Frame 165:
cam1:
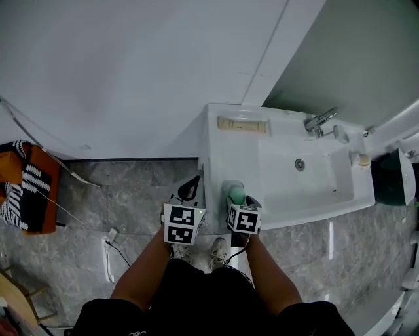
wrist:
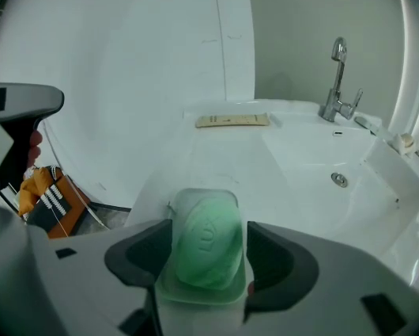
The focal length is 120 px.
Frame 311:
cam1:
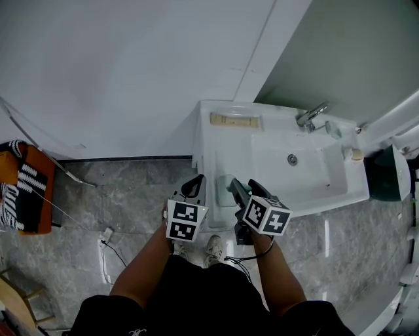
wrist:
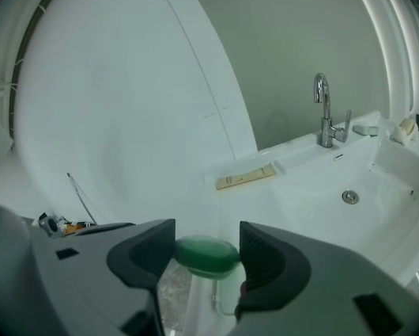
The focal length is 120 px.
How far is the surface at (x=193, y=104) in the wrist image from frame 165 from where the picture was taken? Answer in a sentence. The camera is separated from the surface at (x=193, y=104) in the wrist image from frame 165 by 36.2 cm.
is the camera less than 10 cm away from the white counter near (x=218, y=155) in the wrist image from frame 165 Nope.
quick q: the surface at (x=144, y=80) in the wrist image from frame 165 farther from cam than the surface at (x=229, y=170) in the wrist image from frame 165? Yep.
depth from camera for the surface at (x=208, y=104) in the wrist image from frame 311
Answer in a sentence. The z-distance from the camera to the surface at (x=208, y=104) in the wrist image from frame 311 is 36.9 cm.
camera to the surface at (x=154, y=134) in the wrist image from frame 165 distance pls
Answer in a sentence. Relative to the camera, the surface at (x=154, y=134) in the wrist image from frame 165 sits at a depth of 44.6 cm.
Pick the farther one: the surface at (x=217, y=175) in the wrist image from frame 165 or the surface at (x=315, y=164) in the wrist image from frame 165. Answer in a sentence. Measured from the camera, the farther of the surface at (x=217, y=175) in the wrist image from frame 165 and the surface at (x=315, y=164) in the wrist image from frame 165 is the surface at (x=315, y=164) in the wrist image from frame 165.
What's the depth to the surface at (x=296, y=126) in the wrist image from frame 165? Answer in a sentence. The surface at (x=296, y=126) in the wrist image from frame 165 appears at a camera distance of 27.5 cm.
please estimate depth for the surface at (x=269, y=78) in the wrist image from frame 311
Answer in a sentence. Along the camera's viewing axis, the surface at (x=269, y=78) in the wrist image from frame 311 is 45.7 cm out.
